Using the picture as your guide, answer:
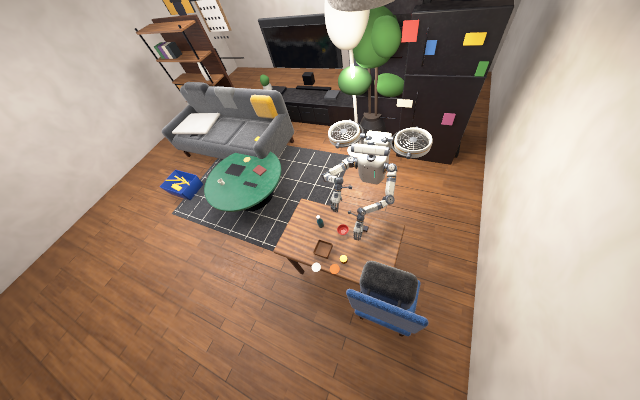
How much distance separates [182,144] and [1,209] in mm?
2583

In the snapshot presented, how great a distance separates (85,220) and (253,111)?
142.49 inches

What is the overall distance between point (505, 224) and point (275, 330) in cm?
250.3

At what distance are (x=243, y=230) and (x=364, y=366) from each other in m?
2.23

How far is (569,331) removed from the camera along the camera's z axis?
41.85 inches

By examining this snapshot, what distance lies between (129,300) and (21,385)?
1336 millimetres

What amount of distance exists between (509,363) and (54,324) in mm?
5058

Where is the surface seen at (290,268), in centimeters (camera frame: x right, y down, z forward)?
(-37.1, 86.1, 288.4)

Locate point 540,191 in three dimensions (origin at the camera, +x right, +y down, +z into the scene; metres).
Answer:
(1.543, -0.059, 1.606)

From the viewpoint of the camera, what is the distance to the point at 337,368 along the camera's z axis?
222.3 cm

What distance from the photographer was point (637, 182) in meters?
0.91

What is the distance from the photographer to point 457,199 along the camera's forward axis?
298.2cm

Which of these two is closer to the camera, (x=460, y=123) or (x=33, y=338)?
(x=460, y=123)

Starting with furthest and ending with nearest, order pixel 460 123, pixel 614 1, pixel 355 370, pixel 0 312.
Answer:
pixel 0 312
pixel 460 123
pixel 355 370
pixel 614 1

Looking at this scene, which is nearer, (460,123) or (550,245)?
(550,245)

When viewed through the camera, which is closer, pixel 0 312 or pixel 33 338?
pixel 33 338

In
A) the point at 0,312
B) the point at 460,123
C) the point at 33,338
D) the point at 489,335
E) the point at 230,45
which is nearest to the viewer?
the point at 489,335

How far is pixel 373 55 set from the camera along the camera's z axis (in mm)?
2484

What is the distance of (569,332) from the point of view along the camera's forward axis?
106.1cm

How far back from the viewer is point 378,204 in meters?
1.89

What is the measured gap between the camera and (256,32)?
5.52m

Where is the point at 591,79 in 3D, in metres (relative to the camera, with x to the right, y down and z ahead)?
(1.604, -0.712, 1.356)

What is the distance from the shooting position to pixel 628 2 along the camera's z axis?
3.973ft
